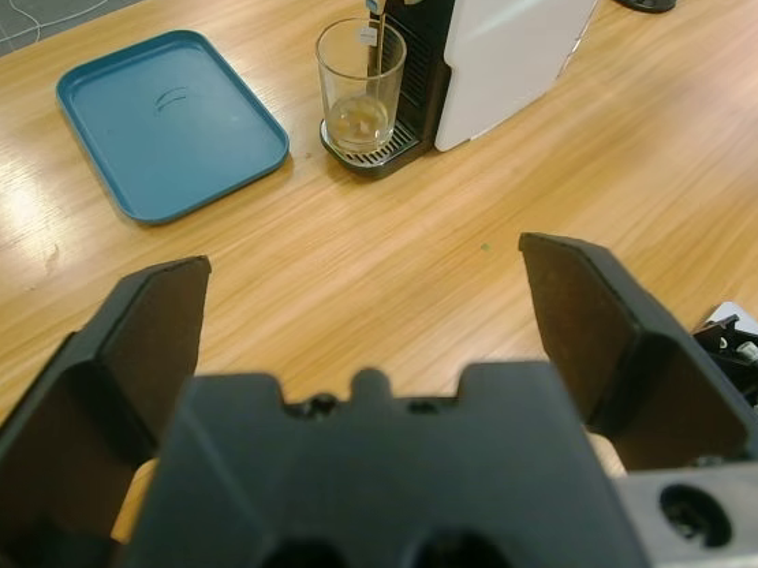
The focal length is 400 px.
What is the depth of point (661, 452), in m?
0.072
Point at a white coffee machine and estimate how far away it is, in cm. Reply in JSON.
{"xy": [521, 14], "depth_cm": 31.5}
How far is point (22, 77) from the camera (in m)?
0.439
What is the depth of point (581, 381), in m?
0.088
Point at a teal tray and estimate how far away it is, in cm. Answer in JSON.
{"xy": [167, 116], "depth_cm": 42.1}
